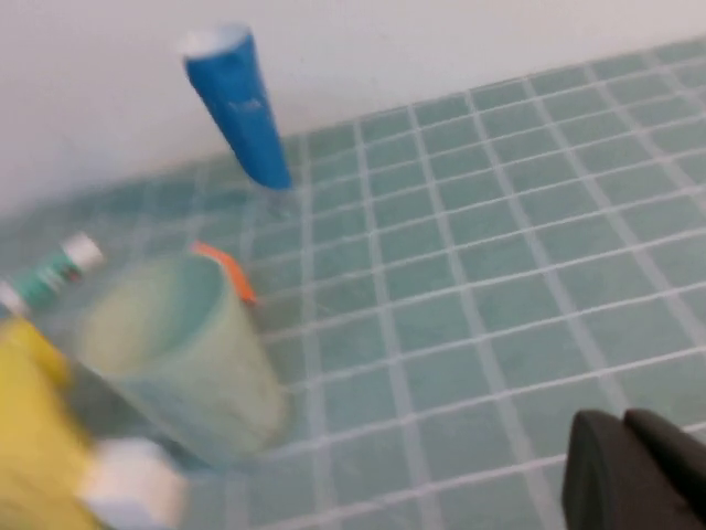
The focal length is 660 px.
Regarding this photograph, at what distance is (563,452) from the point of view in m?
0.29

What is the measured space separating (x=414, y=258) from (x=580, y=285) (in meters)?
0.10

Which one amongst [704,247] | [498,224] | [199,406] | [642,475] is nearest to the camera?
[642,475]

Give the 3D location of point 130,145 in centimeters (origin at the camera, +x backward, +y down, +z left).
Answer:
(-61.3, -11.8, 19.6)

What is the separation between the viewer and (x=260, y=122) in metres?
0.46

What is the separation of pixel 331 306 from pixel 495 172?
0.16 metres

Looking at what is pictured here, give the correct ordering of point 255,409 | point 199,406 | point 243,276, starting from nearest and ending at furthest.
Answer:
point 199,406, point 255,409, point 243,276

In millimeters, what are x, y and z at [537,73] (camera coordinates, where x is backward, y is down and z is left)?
(-562, -169, -162)

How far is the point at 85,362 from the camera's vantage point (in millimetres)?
306

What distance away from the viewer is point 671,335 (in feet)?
1.05

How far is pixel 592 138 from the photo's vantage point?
1.534ft

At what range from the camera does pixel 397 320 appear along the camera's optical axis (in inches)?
15.10

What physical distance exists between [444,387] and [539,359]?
49 mm

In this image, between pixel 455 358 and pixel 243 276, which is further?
pixel 243 276

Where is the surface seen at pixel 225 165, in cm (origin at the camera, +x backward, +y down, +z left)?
(-59.5, -9.8, 10.6)

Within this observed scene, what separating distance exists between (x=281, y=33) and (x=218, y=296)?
11.70 inches

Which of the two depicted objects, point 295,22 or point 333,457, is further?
point 295,22

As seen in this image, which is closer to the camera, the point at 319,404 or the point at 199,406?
the point at 199,406

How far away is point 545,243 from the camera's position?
1.302ft

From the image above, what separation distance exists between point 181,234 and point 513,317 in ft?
0.94

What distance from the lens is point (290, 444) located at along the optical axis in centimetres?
34.5

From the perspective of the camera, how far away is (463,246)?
41.6 centimetres

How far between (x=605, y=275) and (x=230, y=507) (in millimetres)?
231
